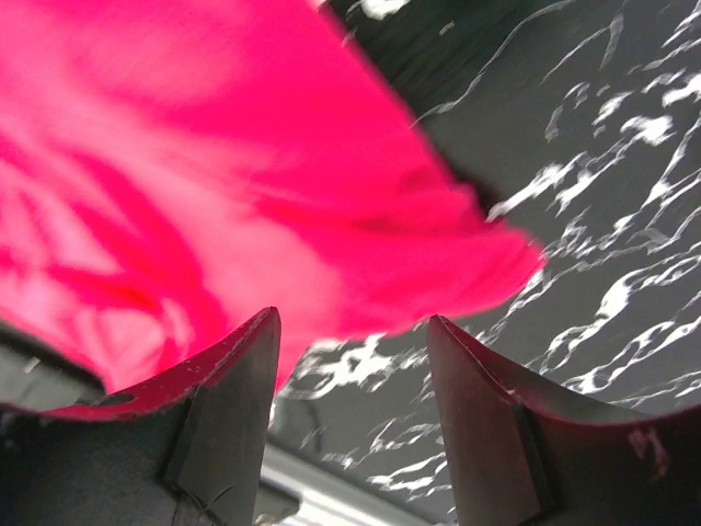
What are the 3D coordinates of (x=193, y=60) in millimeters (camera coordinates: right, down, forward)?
(-58, -74, 152)

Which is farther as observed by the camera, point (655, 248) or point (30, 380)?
point (30, 380)

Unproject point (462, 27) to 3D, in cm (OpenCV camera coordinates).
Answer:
(4.1, -9.0, 16.0)

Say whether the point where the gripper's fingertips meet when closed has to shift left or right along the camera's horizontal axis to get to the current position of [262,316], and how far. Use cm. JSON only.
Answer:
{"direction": "left", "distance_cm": 2.8}

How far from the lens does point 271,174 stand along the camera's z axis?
6.64 inches

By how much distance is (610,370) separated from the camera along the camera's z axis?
0.952 feet

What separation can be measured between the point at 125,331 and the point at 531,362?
0.24 metres

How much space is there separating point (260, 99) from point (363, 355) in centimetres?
16.3

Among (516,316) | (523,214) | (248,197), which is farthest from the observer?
(516,316)

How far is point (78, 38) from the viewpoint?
148 millimetres

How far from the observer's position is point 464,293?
0.20 meters

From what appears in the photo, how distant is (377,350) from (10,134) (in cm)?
20.5

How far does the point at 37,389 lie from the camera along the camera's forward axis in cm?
26.5

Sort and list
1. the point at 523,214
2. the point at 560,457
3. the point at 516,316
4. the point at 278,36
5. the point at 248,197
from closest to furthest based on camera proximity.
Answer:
the point at 560,457, the point at 278,36, the point at 248,197, the point at 523,214, the point at 516,316

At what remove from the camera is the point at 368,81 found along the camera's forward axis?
166 mm

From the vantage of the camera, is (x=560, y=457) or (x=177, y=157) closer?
(x=560, y=457)

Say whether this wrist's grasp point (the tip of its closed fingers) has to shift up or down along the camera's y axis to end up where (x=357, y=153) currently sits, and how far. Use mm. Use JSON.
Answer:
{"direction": "up", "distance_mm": 65}

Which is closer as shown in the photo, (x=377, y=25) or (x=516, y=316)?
(x=377, y=25)

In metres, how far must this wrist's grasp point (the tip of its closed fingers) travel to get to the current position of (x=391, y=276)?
0.05

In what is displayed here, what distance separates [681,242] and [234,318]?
0.781 ft

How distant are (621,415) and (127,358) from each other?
21.5cm

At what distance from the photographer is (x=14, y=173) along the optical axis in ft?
0.56

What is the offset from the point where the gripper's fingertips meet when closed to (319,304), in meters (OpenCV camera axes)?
(-0.015, -0.003, 0.048)

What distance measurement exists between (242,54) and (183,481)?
0.14 metres

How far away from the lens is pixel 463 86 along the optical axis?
17.3 cm

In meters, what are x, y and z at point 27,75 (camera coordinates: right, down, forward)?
(-0.118, -0.069, 0.153)

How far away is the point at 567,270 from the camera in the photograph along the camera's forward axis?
23.4cm
